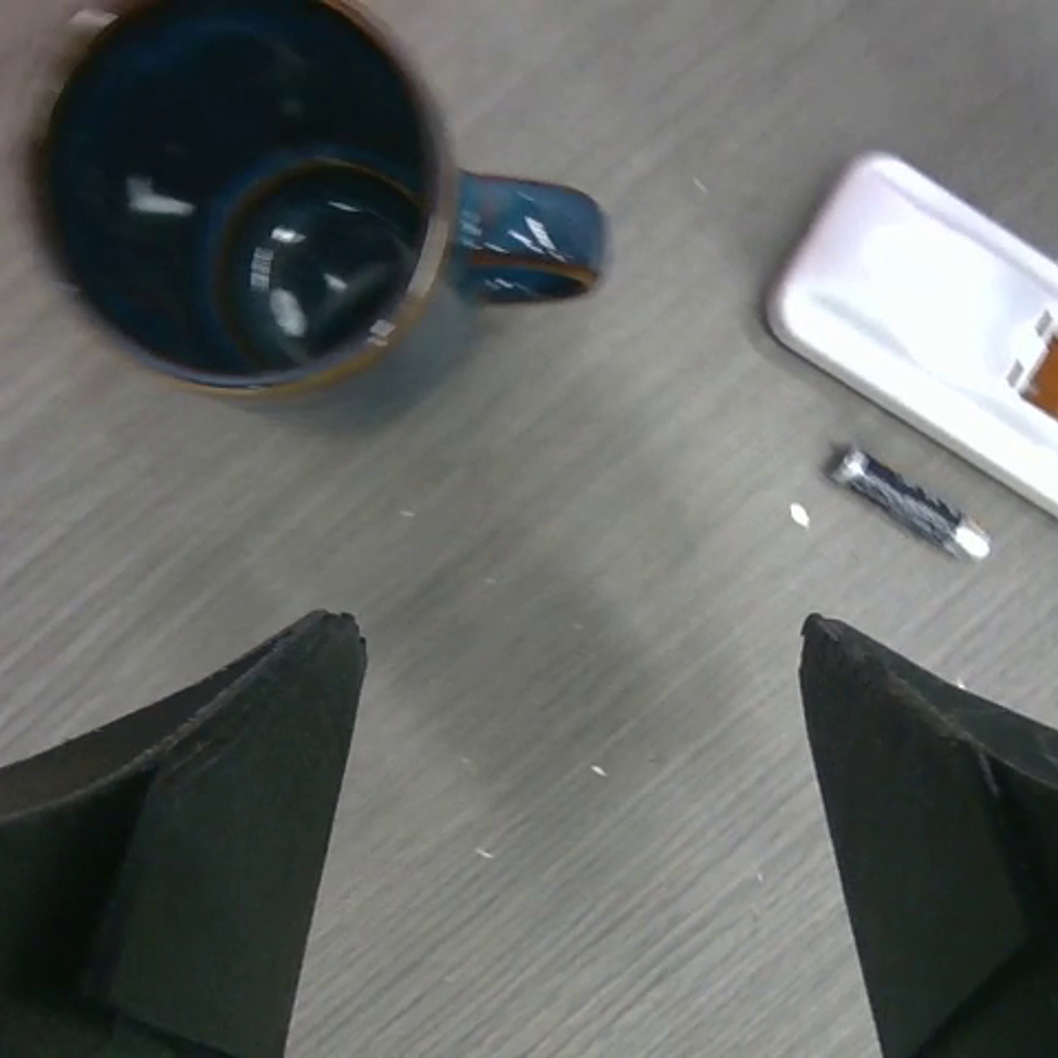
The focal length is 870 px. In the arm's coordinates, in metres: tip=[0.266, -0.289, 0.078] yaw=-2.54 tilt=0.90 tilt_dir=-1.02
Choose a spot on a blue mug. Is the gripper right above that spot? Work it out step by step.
Blue mug: at (256, 208)
Spot straight below the gripper: (567, 613)
Offset right in the picture ≈ -0.065 m
Offset up in the picture ≈ 0.085 m
Picture right, in the arm's axes = (cos(yaw), sin(yaw)) = (cos(-2.54), sin(-2.54)) = (-0.824, -0.566)
Picture up, in the arm's axes = (-sin(yaw), cos(yaw)) = (0.566, -0.824)
Move = offset right · picture right + offset up · picture up = -0.065 · (-0.824, -0.566) + 0.085 · (0.566, -0.824) = (0.102, -0.033) m
Goal = tip + move = (0.266, -0.289) + (0.102, -0.033) = (0.368, -0.322) m
Distance to move = √(0.102² + (-0.033)²) = 0.107 m
Lined up (within 0.02 m)? 0.107 ≥ 0.02, so no
